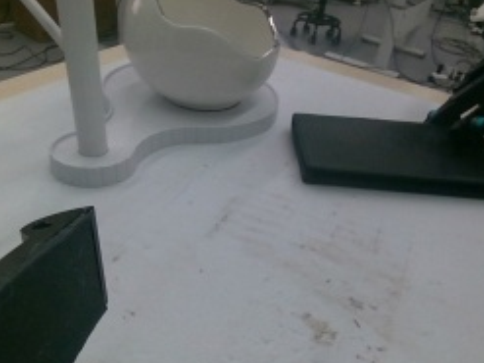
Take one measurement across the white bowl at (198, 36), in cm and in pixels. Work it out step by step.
Actual size: about 13.5 cm
Edge pixels: (124, 46), (277, 46)
Size in pixels = 277 - 124 = 153 px
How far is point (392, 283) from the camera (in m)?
0.258
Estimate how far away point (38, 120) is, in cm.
34.9
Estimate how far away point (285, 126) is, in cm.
41.2
